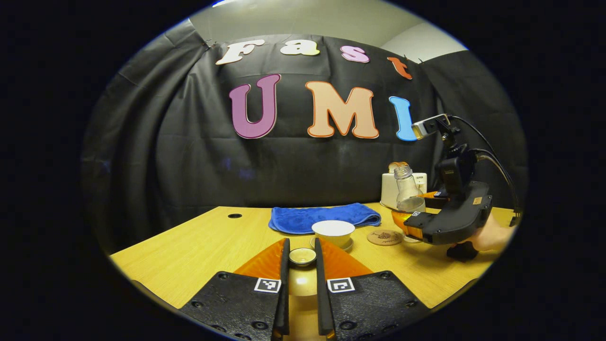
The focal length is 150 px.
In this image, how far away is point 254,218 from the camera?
1.582 ft

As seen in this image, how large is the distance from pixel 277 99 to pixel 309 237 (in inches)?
22.84

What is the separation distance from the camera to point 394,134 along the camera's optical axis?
0.624 meters

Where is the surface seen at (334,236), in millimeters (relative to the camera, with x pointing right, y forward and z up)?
(48, 242, -123)

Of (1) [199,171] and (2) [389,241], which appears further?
(1) [199,171]

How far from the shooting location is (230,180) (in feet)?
1.955

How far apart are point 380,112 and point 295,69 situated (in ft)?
1.517

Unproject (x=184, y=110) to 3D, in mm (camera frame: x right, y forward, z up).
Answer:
(-568, 482, 334)

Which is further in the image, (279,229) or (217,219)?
(217,219)

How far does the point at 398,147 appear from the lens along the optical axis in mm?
629

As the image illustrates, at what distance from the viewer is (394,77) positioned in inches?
24.15

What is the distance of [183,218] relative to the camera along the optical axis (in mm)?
506

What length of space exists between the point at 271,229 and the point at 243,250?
0.442 ft

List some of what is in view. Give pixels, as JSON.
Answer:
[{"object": "teacup lid", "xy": [302, 256]}]

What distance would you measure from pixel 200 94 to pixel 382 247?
0.946 m

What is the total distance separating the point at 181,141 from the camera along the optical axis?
0.493 m

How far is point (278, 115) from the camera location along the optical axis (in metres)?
0.572

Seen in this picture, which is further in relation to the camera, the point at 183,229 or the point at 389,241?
the point at 183,229
